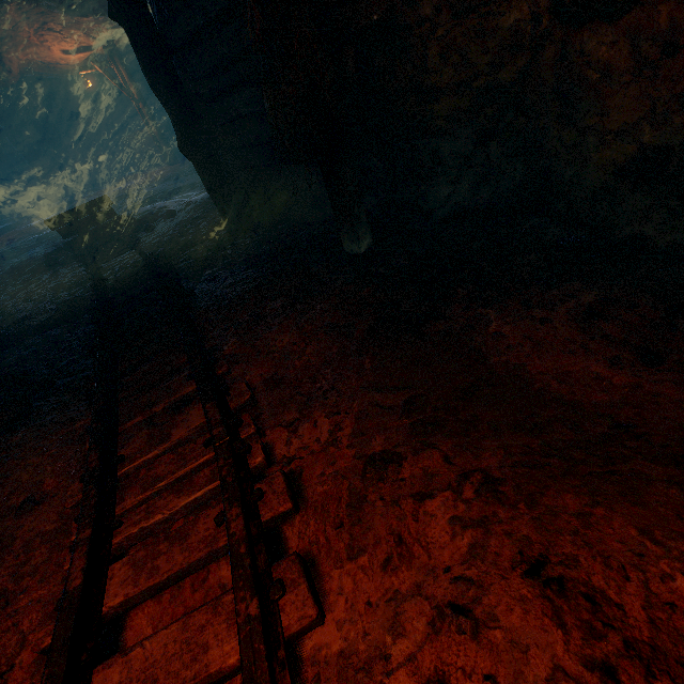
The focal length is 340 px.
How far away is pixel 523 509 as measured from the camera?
125 cm

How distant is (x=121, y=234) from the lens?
677cm

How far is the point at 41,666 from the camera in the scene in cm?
147

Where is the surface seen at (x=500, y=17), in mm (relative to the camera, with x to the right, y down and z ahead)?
(1050, -2145, 2262)

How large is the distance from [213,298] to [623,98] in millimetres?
3413

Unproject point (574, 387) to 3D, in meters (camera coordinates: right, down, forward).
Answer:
(1.19, 0.23, 1.75)

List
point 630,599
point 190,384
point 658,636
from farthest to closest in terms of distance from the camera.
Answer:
point 190,384 > point 630,599 > point 658,636

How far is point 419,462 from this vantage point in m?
1.61

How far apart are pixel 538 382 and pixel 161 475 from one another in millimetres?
2111

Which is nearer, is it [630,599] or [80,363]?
[630,599]

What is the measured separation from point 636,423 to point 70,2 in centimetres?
1523

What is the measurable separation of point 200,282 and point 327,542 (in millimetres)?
3479

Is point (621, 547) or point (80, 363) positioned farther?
point (80, 363)

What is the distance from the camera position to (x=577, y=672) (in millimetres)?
894

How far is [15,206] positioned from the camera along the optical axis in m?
25.2

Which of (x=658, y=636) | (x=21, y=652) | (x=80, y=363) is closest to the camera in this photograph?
(x=658, y=636)

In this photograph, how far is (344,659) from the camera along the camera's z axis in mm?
1130

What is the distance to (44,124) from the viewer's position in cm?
1967

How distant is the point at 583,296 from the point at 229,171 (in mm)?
4501

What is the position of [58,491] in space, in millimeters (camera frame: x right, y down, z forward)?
(-1698, 892, 2047)

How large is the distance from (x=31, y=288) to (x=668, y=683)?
817 cm

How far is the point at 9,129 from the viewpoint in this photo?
61.0ft

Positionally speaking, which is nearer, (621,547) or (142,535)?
(621,547)
